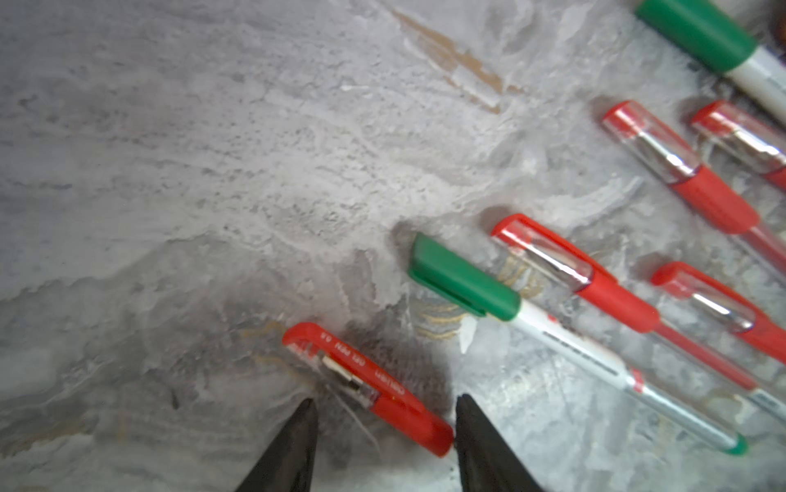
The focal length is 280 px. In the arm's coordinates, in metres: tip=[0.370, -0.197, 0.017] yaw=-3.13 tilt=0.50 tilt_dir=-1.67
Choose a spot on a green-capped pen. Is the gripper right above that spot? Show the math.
Green-capped pen: pixel (464, 285)
Where the gripper would land: (382, 413)
Error right in the picture ≈ 0.027 m
Error up in the picture ≈ 0.041 m
Picture right, in the arm's axes = (cos(yaw), sin(yaw)) = (cos(-3.13), sin(-3.13)) = (-1.000, -0.012)
Picture up, in the arm's axes = (-sin(yaw), cos(yaw)) = (0.012, -1.000)
Move = error right × picture right + error up × picture up = 0.027 × (-1.000, -0.012) + 0.041 × (0.012, -1.000) = (-0.027, -0.041) m
New position = tip + move = (0.370, -0.197) + (-0.027, -0.041) = (0.343, -0.238) m
Length of the move = √((-0.027)² + (-0.041)²) = 0.049 m
Lined up (within 0.02 m)? 0.049 ≥ 0.02, so no
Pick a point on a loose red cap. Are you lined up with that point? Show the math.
Loose red cap: pixel (365, 388)
Where the gripper would land: (382, 413)
Error right in the picture ≈ -0.006 m
Error up in the picture ≈ 0.009 m
Picture right, in the arm's axes = (cos(yaw), sin(yaw)) = (cos(-3.13), sin(-3.13)) = (-1.000, -0.012)
Picture up, in the arm's axes = (-sin(yaw), cos(yaw)) = (0.012, -1.000)
Move = error right × picture right + error up × picture up = -0.006 × (-1.000, -0.012) + 0.009 × (0.012, -1.000) = (0.006, -0.009) m
New position = tip + move = (0.370, -0.197) + (0.006, -0.009) = (0.376, -0.206) m
Length of the move = √(0.006² + (-0.009)²) = 0.011 m
Lined up (within 0.02 m)? 0.011 < 0.02, so yes
